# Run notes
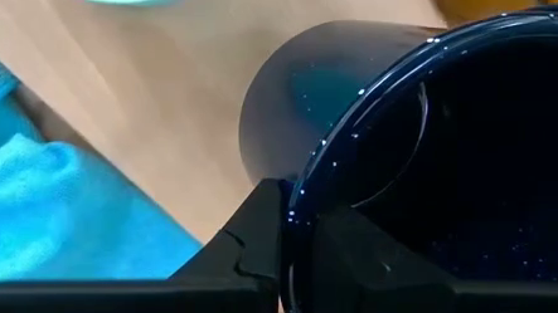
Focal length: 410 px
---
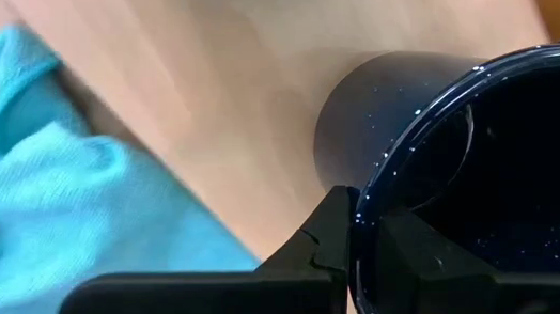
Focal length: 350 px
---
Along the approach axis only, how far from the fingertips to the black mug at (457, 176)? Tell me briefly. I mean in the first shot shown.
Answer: 4.0 cm forward.
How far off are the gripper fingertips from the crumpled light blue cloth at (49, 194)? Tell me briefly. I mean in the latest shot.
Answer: About 14.3 cm.
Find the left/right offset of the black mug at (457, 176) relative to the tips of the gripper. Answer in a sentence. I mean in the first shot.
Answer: It's 6.4 cm right.
